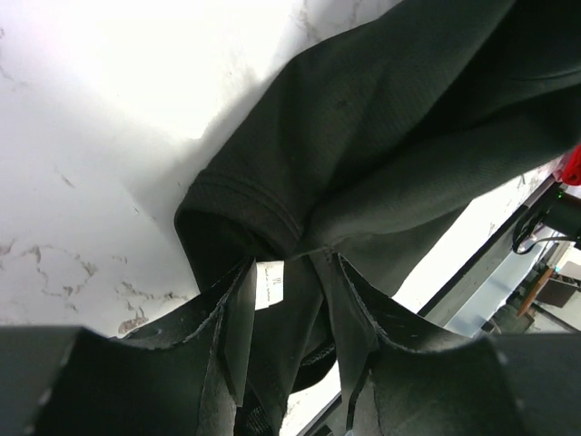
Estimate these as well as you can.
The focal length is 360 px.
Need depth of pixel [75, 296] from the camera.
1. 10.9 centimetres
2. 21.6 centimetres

1

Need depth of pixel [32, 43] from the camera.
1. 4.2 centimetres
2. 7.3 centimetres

2

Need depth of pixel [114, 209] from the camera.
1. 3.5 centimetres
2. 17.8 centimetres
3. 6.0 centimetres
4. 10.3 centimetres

4

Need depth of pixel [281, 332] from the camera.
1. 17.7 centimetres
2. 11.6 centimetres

1

